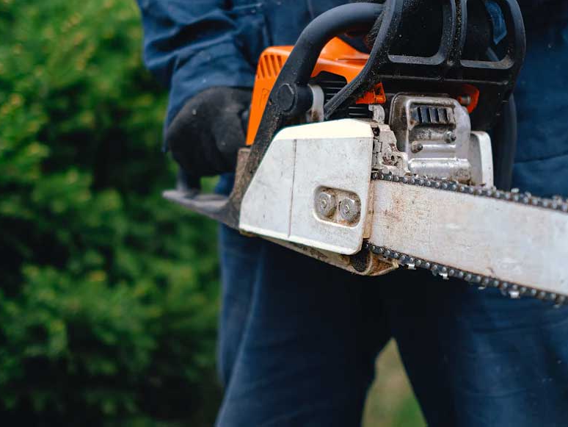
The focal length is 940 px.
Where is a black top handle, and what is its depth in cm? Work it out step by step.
Pixel: (446, 53)
Endpoints: (324, 106), (523, 39)
Apparent size = √((523 − 324)² + (106 − 39)²) = 210 px
Physical size ≈ 18.8 cm
Depth = focal length × physical size ÷ apparent size = 940 × 18.8 ÷ 210 = 84.2 cm
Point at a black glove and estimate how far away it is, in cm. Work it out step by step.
Pixel: (209, 131)
Endpoints: (183, 170), (237, 87)
Apparent size = √((237 − 183)² + (170 − 87)²) = 99 px
Physical size ≈ 10.9 cm
Depth = focal length × physical size ÷ apparent size = 940 × 10.9 ÷ 99 = 103.5 cm
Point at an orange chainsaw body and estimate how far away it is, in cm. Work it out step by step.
Pixel: (326, 62)
Endpoints: (254, 80), (474, 87)
Apparent size = √((474 − 254)² + (87 − 80)²) = 220 px
Physical size ≈ 22.0 cm
Depth = focal length × physical size ÷ apparent size = 940 × 22.0 ÷ 220 = 94.0 cm
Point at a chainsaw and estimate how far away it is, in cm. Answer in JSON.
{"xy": [432, 170], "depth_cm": 84.3}
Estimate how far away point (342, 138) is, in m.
0.826
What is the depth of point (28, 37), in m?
1.431
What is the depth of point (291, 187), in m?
0.885
